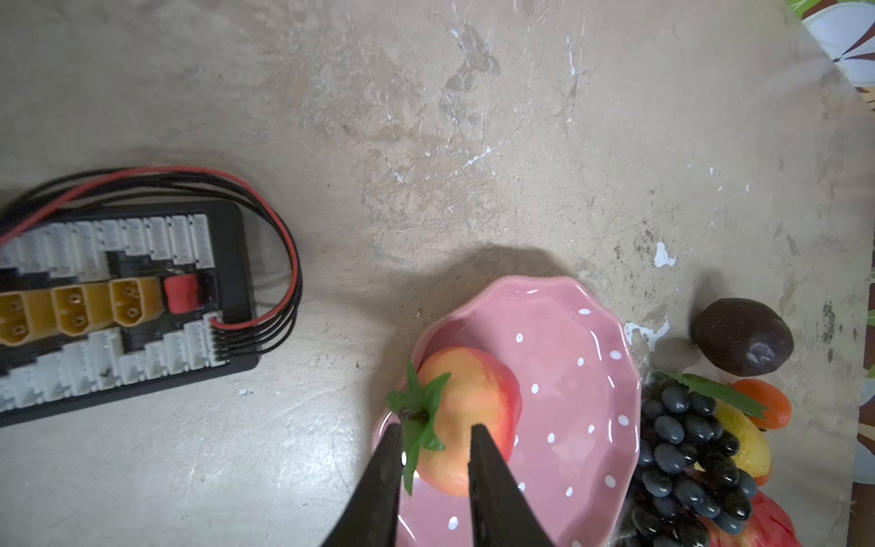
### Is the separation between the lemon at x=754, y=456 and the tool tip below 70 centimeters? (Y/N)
Y

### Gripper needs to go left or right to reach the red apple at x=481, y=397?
right

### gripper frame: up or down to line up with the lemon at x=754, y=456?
down

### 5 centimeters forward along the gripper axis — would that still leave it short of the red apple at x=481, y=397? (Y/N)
N

